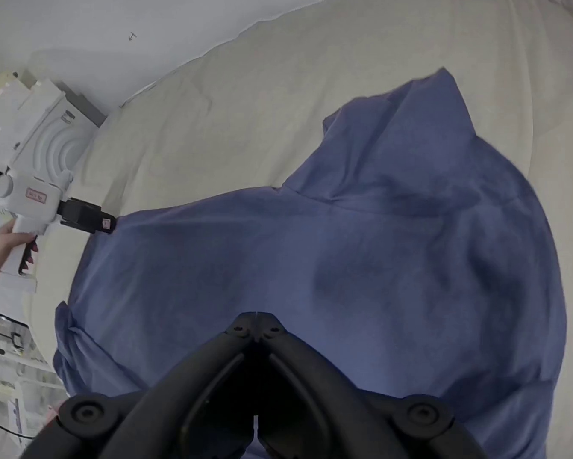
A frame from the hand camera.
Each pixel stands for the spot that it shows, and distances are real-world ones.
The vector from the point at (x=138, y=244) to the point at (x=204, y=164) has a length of 0.155m.
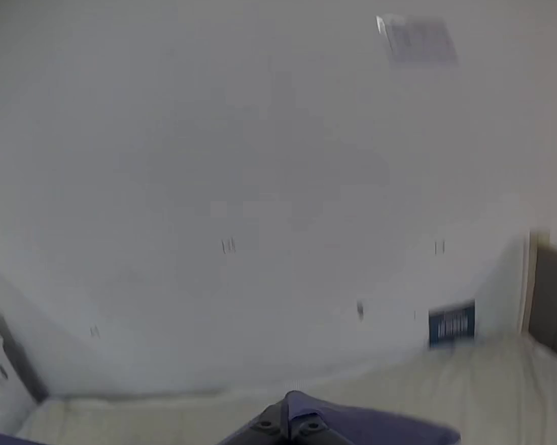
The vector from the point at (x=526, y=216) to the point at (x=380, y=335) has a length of 0.639m.
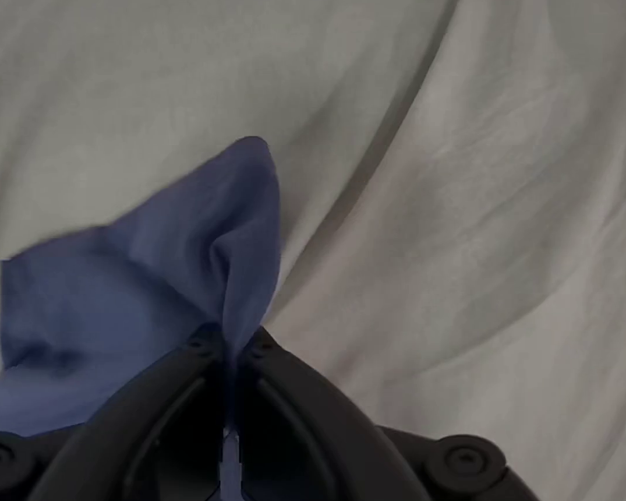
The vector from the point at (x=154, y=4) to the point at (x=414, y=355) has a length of 0.266m.
